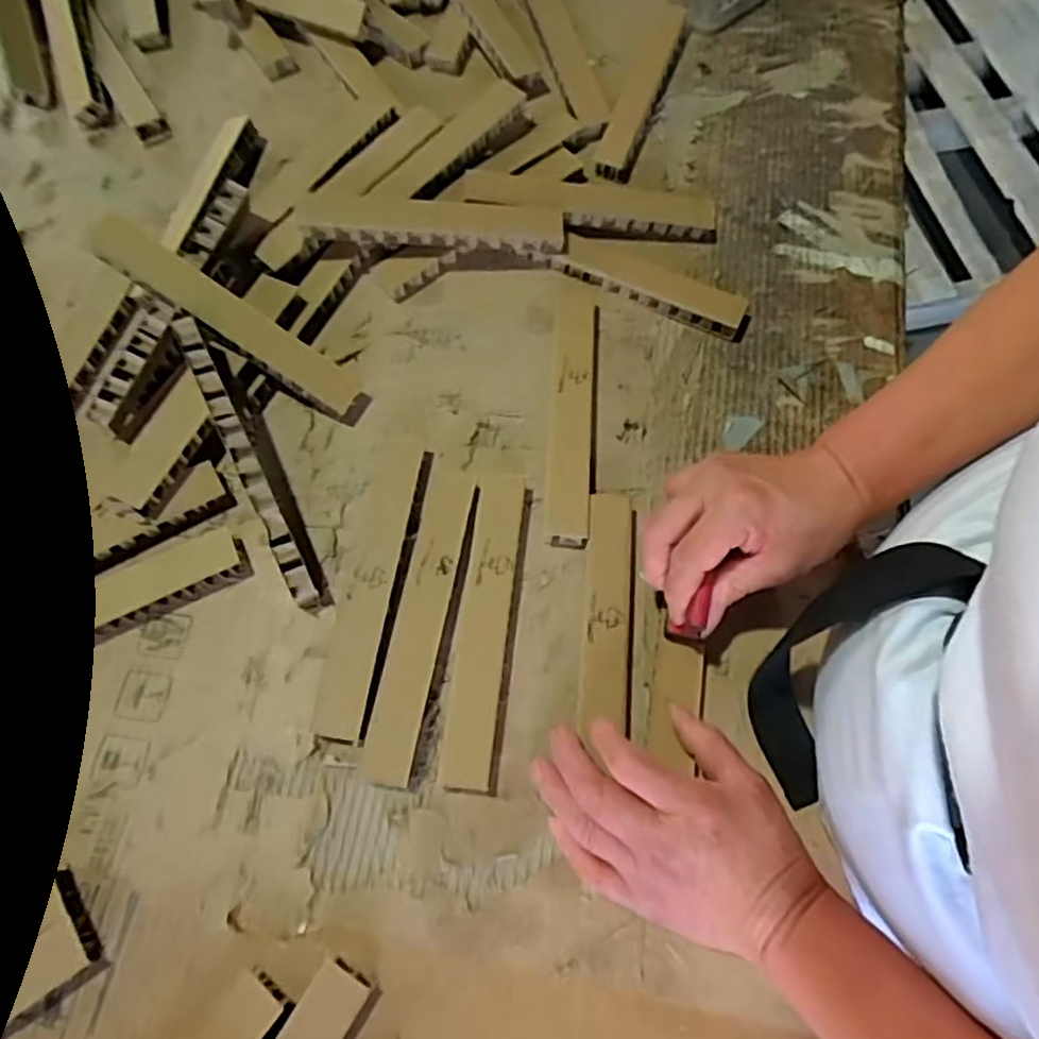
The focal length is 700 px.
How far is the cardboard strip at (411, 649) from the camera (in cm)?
45.4
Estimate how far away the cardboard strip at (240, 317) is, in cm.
49.5
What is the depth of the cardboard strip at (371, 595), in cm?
46.4
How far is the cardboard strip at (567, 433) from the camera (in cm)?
51.5
